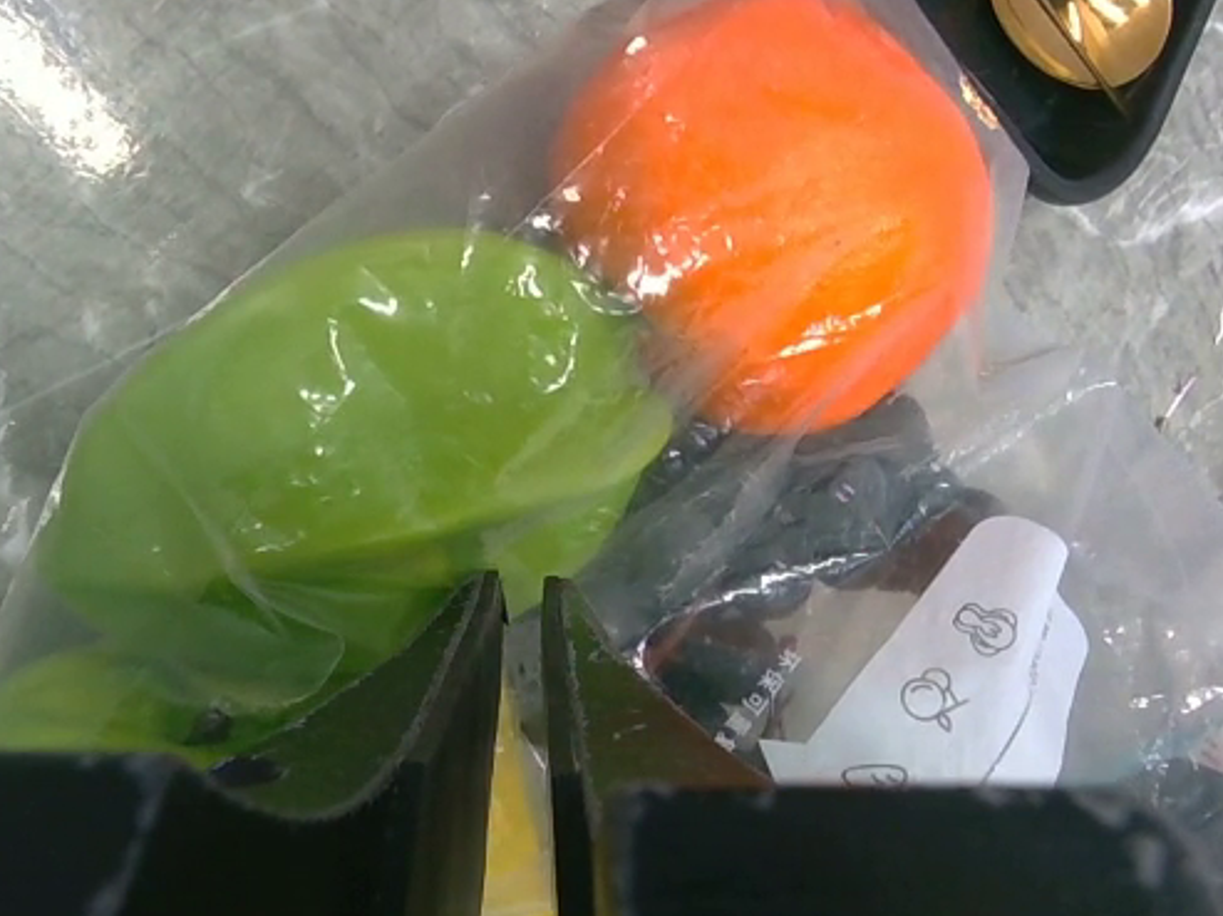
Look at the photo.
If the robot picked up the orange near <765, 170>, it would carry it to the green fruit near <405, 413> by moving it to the left in the frame.
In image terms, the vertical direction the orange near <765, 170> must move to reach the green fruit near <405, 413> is down.
